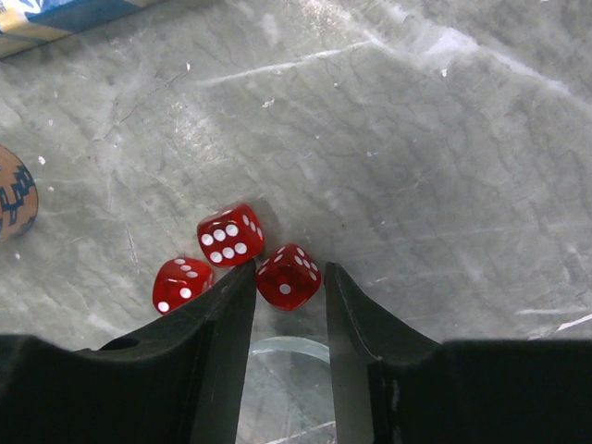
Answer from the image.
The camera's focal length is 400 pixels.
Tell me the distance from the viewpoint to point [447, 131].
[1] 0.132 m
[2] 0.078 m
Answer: 1
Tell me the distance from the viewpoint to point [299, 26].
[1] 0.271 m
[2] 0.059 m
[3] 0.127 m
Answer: 3
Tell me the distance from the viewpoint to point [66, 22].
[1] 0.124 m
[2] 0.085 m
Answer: 1
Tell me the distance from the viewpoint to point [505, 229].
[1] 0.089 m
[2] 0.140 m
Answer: 2
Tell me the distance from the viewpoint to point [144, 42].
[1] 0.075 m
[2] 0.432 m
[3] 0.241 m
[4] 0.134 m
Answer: 4
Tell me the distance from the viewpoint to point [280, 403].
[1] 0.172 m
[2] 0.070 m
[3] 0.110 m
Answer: 1
